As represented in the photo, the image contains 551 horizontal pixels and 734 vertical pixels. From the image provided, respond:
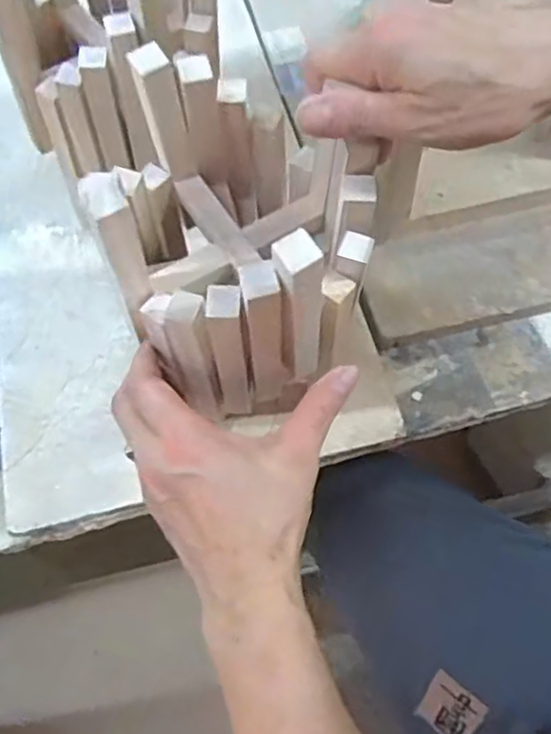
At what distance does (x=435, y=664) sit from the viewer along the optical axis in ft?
1.523

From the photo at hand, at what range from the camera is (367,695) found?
46.5 centimetres

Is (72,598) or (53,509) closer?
(53,509)

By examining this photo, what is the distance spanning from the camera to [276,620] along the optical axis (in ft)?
1.109

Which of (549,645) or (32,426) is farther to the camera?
(32,426)

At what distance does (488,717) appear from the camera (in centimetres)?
43.6

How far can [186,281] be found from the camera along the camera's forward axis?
0.412m

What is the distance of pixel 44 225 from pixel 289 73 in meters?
0.307

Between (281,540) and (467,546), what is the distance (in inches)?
8.21

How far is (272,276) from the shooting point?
0.327 meters

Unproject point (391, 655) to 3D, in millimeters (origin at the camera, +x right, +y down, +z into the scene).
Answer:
(82, 203, 473)

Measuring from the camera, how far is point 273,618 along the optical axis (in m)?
0.338

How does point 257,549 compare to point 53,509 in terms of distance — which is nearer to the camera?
point 257,549

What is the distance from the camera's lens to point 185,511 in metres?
0.362

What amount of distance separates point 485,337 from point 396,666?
265mm

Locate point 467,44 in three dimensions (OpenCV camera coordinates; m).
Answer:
(0.092, -0.154, 0.321)

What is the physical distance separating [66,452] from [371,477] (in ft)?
0.773

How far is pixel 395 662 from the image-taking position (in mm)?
470

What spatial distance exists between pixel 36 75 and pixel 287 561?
1.262 ft

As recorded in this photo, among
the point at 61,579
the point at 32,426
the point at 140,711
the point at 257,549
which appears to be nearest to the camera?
the point at 257,549

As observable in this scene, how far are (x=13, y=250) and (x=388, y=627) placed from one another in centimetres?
43.8

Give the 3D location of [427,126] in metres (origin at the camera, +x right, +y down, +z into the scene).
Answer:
(0.076, -0.120, 0.335)

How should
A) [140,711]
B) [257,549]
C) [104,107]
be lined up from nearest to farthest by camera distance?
[257,549]
[104,107]
[140,711]
